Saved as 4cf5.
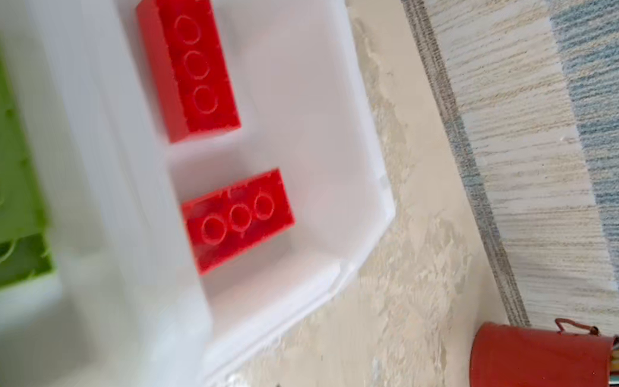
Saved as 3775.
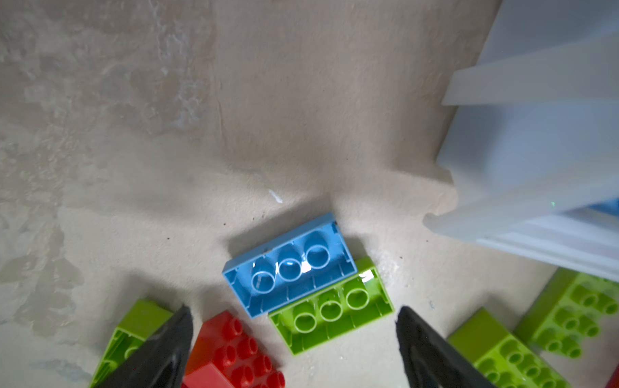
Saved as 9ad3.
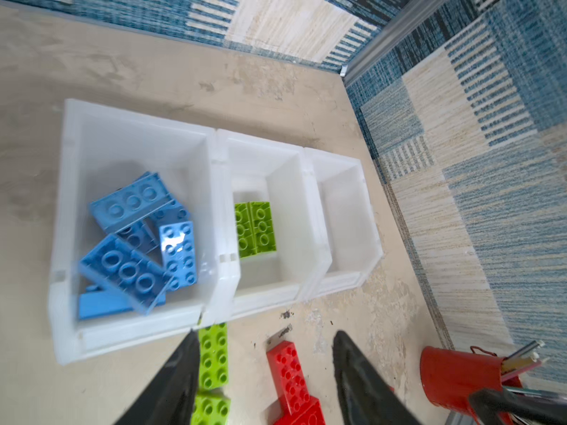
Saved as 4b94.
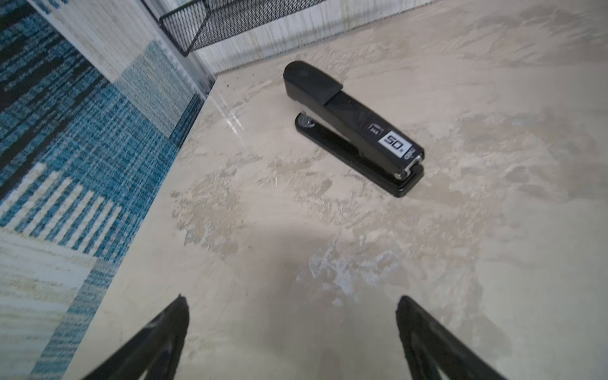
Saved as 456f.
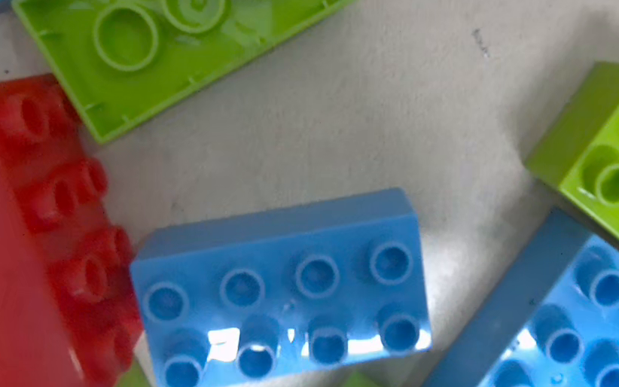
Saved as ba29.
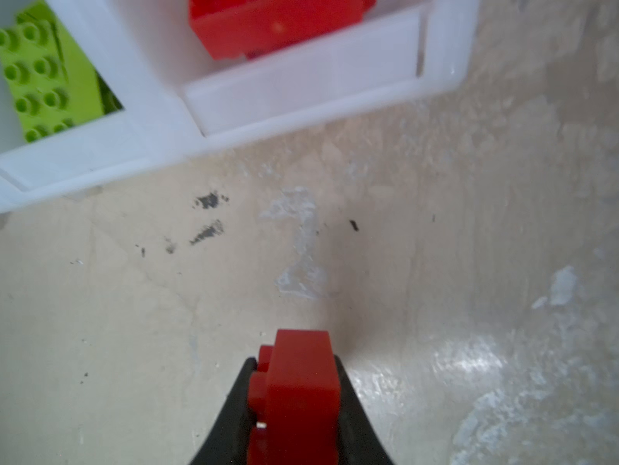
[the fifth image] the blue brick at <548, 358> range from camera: 116 millimeters
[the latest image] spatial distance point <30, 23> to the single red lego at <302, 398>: 213 millimeters
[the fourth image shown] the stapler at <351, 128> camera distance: 170 millimeters
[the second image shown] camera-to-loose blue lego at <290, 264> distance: 126 millimeters
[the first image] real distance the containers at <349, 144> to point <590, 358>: 292 millimeters
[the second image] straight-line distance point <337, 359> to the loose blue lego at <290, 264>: 80 millimeters
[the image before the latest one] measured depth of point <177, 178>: 128 millimeters
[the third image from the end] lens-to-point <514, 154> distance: 160 millimeters
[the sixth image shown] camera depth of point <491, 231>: 124 millimeters
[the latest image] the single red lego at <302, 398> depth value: 65 millimeters
